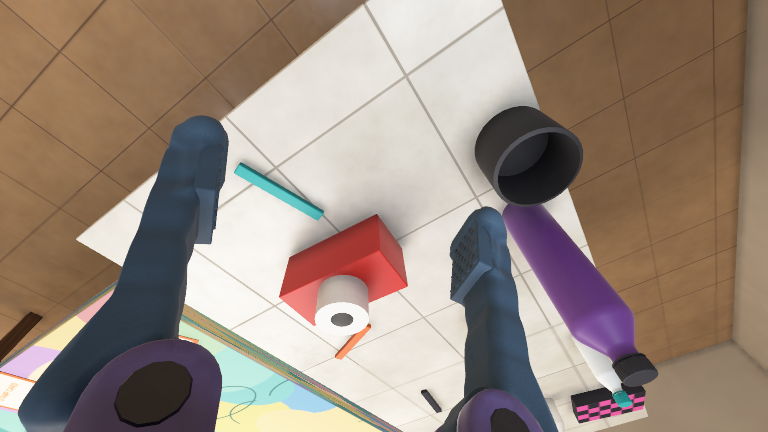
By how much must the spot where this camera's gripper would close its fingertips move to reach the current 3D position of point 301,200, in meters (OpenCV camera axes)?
(-0.113, -0.014, 0.344)

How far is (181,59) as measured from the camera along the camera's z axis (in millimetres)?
1016

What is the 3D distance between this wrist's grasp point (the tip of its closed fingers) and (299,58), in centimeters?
31.0

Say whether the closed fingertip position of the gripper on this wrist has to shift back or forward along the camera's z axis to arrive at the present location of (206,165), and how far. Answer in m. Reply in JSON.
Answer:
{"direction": "back", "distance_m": 0.040}

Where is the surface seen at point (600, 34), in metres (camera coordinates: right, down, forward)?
(0.721, -0.605, 1.049)

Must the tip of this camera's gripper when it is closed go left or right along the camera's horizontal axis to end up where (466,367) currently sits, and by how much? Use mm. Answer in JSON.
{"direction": "right", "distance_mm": 37}

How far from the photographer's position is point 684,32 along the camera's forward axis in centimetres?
106.1

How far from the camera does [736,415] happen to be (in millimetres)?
2012

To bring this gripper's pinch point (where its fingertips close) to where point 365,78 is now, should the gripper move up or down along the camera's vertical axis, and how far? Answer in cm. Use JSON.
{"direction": "up", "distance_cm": 16.1}

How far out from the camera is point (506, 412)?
65 millimetres

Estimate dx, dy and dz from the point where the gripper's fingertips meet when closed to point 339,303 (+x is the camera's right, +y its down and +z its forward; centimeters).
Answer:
(-4.7, 12.7, 28.9)

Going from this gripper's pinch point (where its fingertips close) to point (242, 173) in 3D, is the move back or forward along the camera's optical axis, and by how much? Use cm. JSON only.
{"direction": "forward", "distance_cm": 31.0}

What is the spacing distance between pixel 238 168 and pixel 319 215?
5.24 inches

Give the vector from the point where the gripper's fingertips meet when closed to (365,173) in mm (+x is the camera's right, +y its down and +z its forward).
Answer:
(-15, -54, 334)

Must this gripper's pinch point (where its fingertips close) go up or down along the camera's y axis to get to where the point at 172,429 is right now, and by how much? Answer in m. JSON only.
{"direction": "down", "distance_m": 0.040}

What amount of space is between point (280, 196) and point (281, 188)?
0.01m

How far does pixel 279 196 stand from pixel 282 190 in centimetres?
1.2

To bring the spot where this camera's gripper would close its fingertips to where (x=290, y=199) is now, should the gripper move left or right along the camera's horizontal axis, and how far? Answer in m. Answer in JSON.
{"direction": "left", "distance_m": 0.129}

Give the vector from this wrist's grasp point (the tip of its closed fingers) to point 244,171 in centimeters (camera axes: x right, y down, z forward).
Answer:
(-18.4, -5.3, 30.9)

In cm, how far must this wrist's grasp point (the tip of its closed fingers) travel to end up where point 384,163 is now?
33.3
